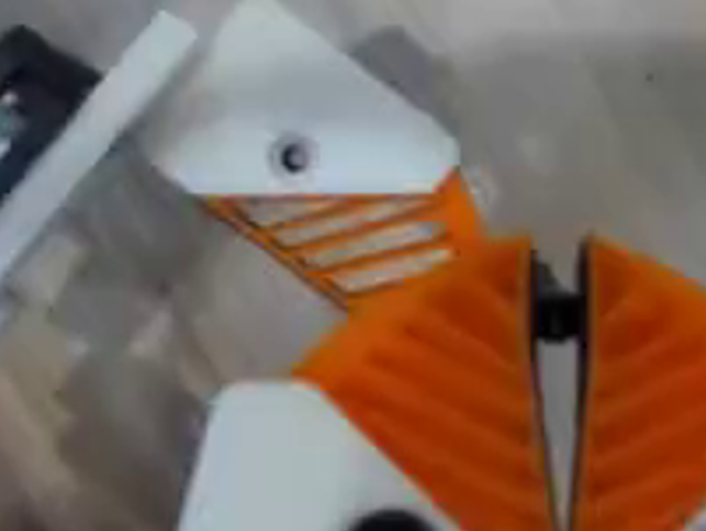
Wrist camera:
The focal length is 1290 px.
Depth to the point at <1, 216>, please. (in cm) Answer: 23.9
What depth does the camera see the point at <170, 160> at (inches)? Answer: 9.8
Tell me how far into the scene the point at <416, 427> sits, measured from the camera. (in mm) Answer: 163
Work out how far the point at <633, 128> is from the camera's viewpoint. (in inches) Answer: 16.1
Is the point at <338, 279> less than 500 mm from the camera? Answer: Yes
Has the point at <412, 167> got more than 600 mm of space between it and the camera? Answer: No
